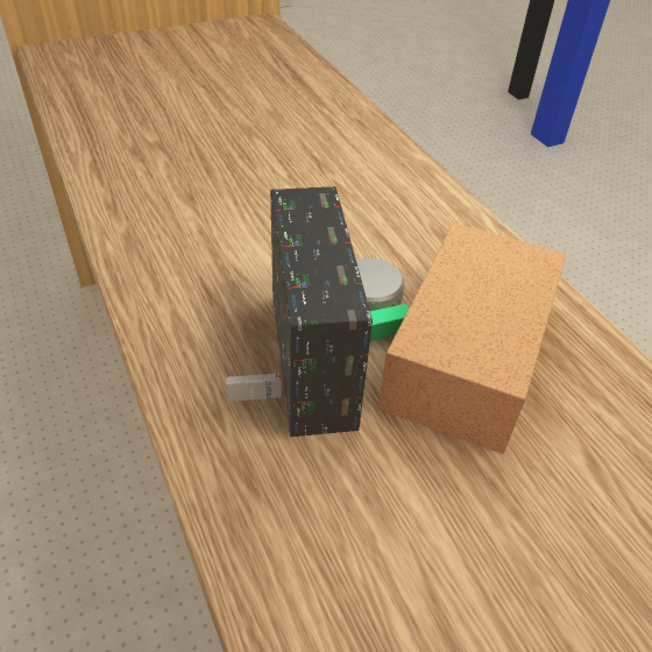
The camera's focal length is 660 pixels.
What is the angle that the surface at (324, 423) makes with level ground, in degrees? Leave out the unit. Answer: 90
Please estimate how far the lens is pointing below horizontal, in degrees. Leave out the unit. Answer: 45
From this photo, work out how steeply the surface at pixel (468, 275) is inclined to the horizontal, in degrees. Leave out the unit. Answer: 0
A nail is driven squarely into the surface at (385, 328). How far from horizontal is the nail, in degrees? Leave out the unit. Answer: 1
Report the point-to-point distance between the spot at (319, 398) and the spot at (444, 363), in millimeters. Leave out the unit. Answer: 128
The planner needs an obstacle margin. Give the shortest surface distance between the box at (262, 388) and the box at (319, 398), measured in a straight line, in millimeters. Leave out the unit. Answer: 4
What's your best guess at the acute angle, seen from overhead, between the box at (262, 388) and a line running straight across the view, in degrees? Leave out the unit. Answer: 8
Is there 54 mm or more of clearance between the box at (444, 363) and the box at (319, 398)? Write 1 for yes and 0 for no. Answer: 0
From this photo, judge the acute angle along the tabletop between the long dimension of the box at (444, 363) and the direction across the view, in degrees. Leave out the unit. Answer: 66
